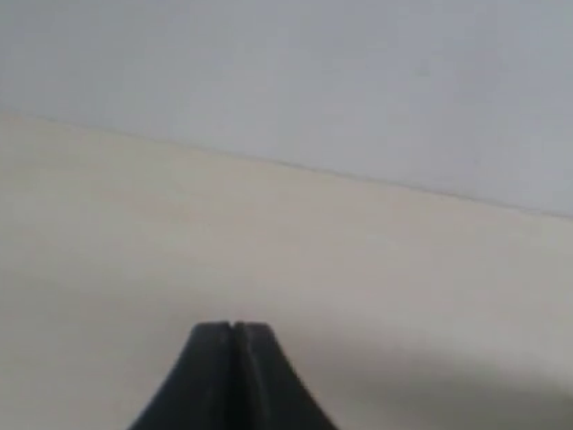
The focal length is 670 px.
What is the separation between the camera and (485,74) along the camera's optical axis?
0.658m

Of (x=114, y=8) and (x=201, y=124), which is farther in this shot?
(x=201, y=124)

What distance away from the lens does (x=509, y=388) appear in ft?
1.536

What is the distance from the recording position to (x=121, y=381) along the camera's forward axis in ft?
1.281

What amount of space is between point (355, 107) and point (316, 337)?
28.6 centimetres

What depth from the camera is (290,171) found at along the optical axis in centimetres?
69.4

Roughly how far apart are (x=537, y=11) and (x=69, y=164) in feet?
1.456

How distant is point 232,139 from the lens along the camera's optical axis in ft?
2.273

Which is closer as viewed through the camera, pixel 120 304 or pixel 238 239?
pixel 120 304

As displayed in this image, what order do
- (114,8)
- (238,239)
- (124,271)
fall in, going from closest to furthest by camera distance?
(124,271) → (238,239) → (114,8)

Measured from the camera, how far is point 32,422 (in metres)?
0.352

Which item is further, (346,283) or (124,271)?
(346,283)

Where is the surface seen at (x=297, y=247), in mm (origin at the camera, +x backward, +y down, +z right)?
(-563, 27, 9)

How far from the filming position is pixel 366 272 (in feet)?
1.821

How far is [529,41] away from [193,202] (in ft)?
1.122

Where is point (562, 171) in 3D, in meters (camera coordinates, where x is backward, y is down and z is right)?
(-0.710, -0.045, 0.276)

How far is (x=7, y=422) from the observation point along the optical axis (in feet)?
1.142

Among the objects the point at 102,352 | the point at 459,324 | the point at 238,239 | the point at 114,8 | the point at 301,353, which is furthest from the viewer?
the point at 114,8

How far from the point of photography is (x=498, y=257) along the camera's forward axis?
626mm

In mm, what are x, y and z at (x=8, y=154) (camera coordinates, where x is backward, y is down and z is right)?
(-594, -55, -251)

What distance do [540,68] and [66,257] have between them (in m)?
0.463

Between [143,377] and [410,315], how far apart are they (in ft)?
0.695

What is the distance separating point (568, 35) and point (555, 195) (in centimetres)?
16.9
